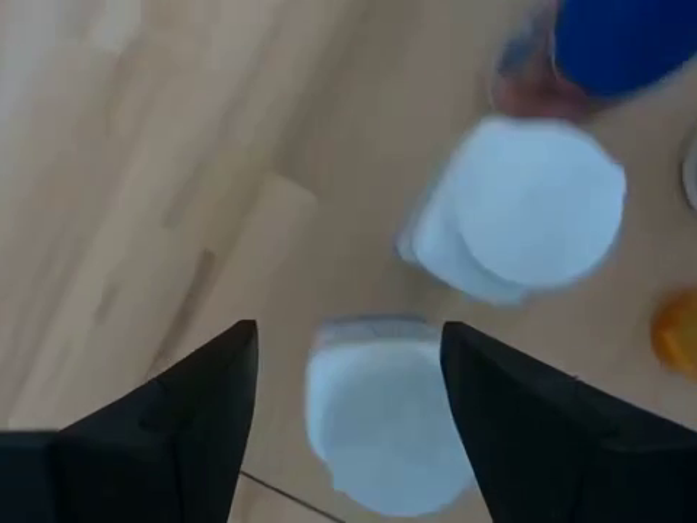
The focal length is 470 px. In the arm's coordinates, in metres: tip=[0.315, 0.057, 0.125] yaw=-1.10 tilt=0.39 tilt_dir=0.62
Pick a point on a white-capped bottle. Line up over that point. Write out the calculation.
White-capped bottle: pixel (372, 422)
Spot straight below the gripper: (352, 319)
Offset right in the image ≈ 0.004 m
Offset up in the image ≈ -0.019 m
Image right, in the arm's axes = (cos(yaw), sin(yaw)) = (cos(-1.10), sin(-1.10)) = (0.454, -0.891)
Image up, in the arm's axes = (-sin(yaw), cos(yaw)) = (0.891, 0.454)
Move = offset right × image right + offset up × image up = 0.004 × (0.454, -0.891) + (-0.019) × (0.891, 0.454) = (-0.015, -0.012) m
Target = tip + move = (0.315, 0.057) + (-0.015, -0.012) = (0.300, 0.045) m
Distance to move = √((-0.015)² + (-0.012)²) = 0.019 m
Lined up to begin with (within 0.02 m)? 0.019 < 0.02, so yes
